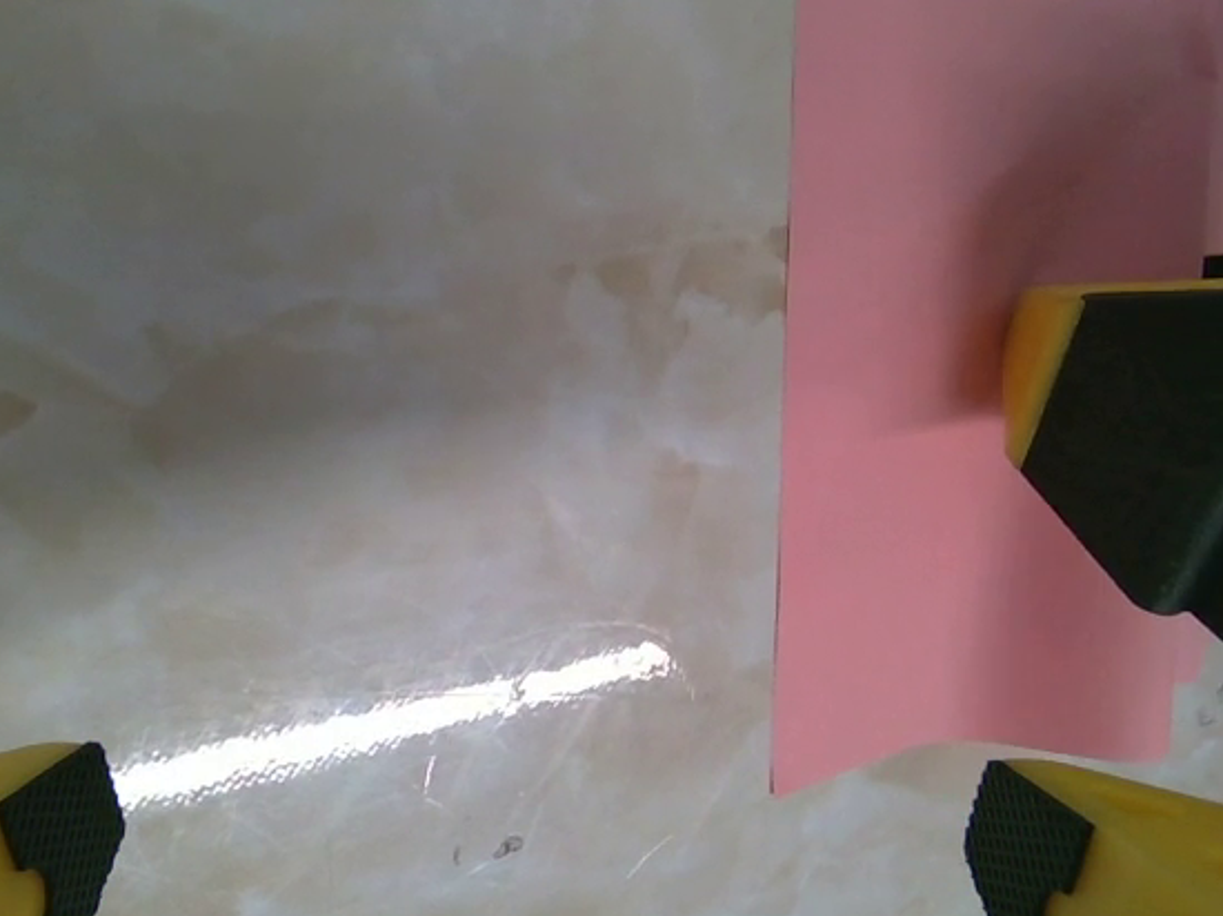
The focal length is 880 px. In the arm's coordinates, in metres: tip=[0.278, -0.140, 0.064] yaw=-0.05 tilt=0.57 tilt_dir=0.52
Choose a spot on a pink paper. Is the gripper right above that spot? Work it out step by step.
Pink paper: at (1003, 92)
Spot straight below the gripper: (386, 645)
Error right in the image ≈ 0.133 m
Error up in the image ≈ 0.100 m
Image right, in the arm's axes = (cos(yaw), sin(yaw)) = (cos(-0.05), sin(-0.05)) = (0.999, -0.050)
Image up, in the arm's axes = (-sin(yaw), cos(yaw)) = (0.050, 0.999)
Move = error right * image right + error up * image up = 0.133 * (0.999, -0.050) + 0.100 * (0.050, 0.999) = (0.138, 0.093) m
New position = tip + move = (0.278, -0.140) + (0.138, 0.093) = (0.416, -0.047) m
Distance to move = sqrt(0.138^2 + 0.093^2) = 0.166 m
Lined up (within 0.02 m)? 0.166 >= 0.02, so no
